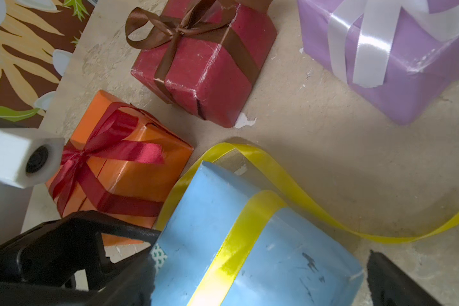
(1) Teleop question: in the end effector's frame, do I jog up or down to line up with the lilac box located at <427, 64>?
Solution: Up
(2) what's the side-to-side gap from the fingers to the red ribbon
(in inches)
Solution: Left by 6.6 inches
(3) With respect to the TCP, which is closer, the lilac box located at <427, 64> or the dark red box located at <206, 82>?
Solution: The lilac box
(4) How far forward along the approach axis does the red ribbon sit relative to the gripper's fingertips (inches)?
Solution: 5.7 inches
